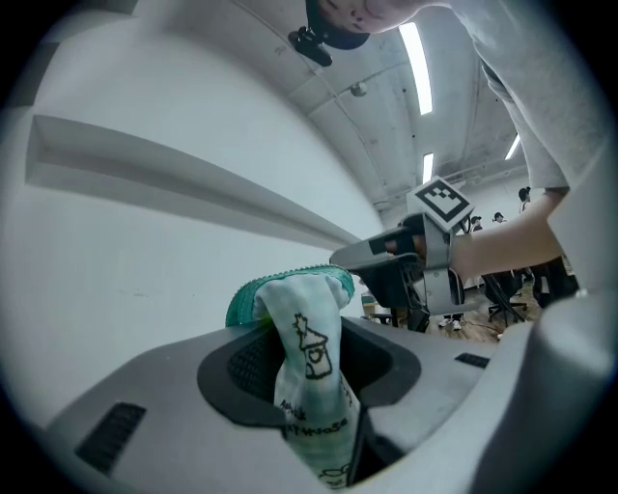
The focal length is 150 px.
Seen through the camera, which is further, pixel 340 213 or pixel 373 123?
pixel 373 123

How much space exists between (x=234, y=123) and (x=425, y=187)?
84.5 centimetres

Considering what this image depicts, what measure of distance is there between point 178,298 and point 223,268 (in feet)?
0.667

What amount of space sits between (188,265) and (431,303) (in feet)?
2.079

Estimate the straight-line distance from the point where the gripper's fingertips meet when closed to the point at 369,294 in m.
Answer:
1.817

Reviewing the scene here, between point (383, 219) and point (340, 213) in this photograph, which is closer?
point (340, 213)

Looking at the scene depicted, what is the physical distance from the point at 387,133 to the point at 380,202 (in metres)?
2.355

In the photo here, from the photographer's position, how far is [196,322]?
1.296ft

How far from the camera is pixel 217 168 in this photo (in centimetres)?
45.4

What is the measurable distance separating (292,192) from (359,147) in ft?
7.457

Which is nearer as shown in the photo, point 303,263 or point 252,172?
point 252,172

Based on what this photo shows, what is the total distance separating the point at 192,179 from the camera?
0.466 meters

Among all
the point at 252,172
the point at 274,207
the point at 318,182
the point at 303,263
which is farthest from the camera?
the point at 318,182

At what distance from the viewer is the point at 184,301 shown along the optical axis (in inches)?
15.29

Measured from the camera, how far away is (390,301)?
0.183 m

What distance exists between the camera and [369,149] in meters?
2.517

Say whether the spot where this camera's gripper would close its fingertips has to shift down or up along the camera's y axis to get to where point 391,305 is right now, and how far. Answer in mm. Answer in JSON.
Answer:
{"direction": "down", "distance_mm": 31}

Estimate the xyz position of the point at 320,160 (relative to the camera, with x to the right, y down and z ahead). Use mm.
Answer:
(120, -875, 1371)

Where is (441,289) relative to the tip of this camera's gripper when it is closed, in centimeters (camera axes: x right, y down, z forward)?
(13.3, -0.6, 1.0)

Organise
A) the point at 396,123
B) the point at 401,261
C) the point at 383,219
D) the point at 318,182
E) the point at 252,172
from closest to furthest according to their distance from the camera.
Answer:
the point at 401,261 < the point at 252,172 < the point at 318,182 < the point at 396,123 < the point at 383,219

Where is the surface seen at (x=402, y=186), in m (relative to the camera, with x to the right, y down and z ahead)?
(2.826, -1.788, 3.791)

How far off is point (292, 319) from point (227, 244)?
594 mm

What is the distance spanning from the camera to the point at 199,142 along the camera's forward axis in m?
0.394

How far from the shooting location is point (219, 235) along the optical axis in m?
0.554

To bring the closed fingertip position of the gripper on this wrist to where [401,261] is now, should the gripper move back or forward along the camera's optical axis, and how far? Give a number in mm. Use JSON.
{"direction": "forward", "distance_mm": 44}

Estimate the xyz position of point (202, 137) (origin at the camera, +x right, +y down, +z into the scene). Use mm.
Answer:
(-403, -414, 406)

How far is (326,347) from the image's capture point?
0.079 meters
